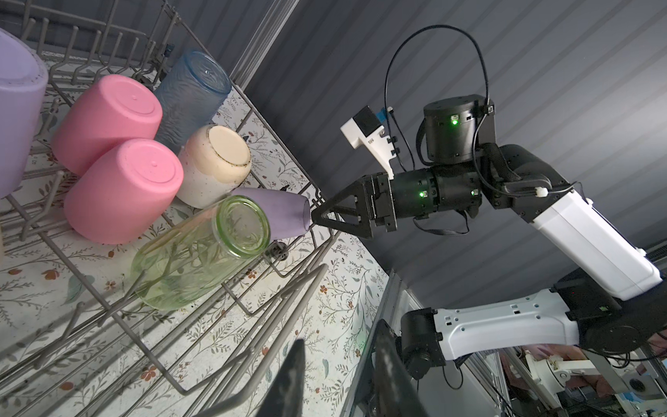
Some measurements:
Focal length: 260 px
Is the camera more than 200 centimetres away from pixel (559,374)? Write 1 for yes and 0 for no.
0
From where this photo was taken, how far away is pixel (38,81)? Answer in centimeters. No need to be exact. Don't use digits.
Twenty centimetres
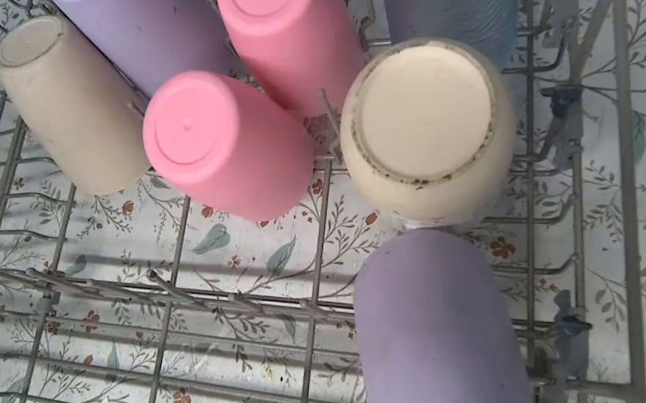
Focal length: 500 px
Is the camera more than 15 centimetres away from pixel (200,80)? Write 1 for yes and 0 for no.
1
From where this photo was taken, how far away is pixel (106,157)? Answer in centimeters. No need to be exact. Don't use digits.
Thirty-four centimetres
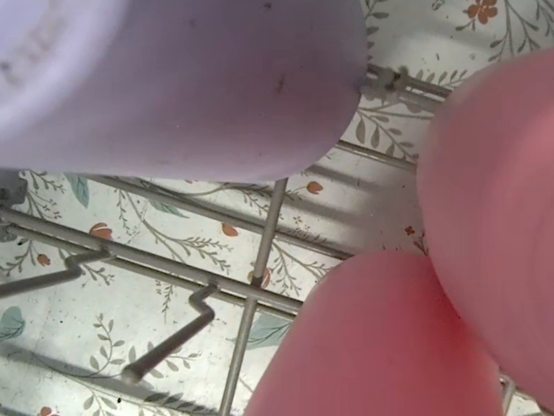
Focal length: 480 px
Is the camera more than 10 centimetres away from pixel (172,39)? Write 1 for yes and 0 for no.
0
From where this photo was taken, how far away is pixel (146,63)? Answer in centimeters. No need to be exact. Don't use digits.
Seven centimetres
